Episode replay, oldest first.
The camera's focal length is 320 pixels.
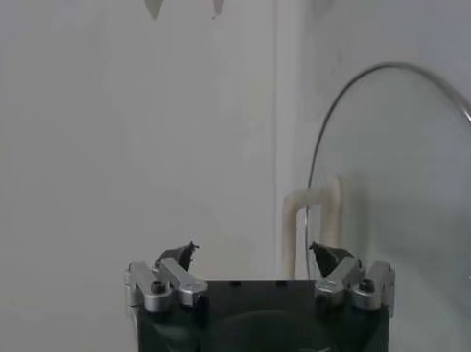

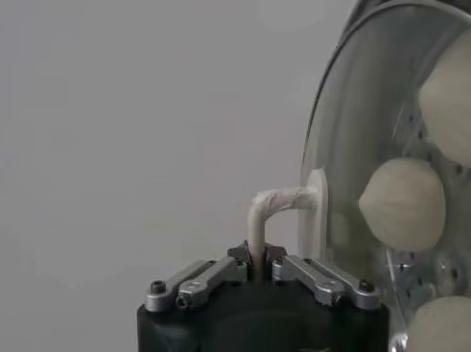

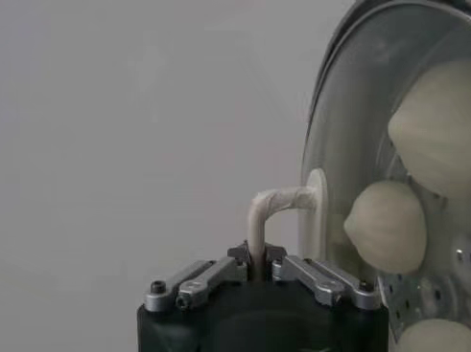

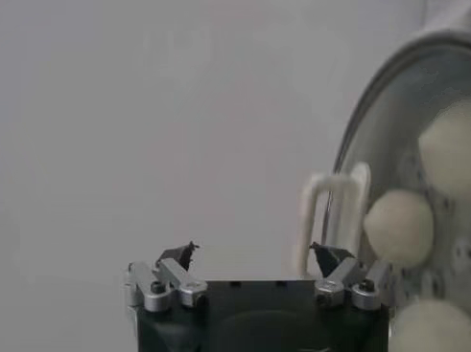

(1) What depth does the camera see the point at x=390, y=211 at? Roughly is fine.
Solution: 289 mm.
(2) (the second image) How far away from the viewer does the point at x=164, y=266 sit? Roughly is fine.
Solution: 552 mm.
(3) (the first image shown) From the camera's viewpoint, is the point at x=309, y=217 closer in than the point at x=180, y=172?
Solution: Yep.
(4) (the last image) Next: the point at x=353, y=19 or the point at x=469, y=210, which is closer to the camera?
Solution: The point at x=469, y=210.
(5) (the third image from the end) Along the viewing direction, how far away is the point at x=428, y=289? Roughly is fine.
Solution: 250 mm.
